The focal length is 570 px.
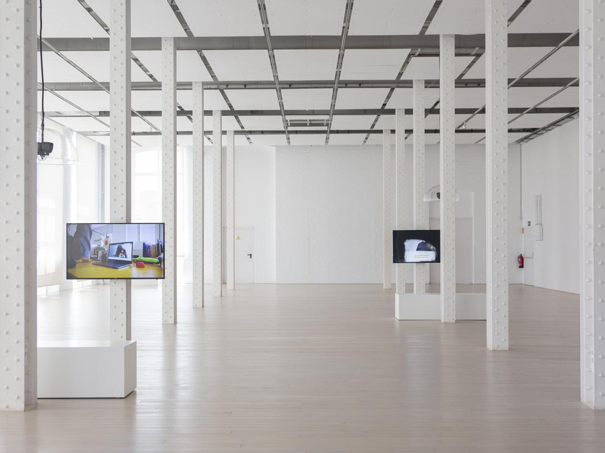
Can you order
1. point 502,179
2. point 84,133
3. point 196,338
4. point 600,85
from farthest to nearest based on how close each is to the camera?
point 84,133, point 196,338, point 502,179, point 600,85

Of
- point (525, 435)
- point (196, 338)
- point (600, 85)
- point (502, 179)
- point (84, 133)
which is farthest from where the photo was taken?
point (84, 133)

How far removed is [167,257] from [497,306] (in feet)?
22.9

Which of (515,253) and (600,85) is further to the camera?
(515,253)

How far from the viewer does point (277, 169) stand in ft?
79.2

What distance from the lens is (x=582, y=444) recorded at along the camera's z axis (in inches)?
173

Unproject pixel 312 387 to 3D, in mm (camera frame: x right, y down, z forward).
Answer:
(112, 1760, 6202)

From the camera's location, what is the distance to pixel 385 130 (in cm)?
2049

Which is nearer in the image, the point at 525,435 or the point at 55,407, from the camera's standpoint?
the point at 525,435

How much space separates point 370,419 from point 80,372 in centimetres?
301

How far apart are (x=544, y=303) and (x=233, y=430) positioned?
1272 cm

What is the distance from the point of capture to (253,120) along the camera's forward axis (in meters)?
19.1

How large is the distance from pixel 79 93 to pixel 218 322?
7729mm

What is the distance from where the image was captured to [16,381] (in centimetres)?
543

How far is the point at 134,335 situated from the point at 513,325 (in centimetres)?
712

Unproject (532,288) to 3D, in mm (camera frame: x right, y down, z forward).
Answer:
(8389, 2268, 20679)

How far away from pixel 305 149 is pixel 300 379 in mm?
18198

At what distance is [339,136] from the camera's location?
858 inches

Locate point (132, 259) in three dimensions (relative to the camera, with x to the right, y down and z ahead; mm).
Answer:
(-1968, 385, 6623)

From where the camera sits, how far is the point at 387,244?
66.5 ft

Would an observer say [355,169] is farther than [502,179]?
Yes

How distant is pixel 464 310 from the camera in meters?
11.7

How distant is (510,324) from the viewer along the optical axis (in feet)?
36.8
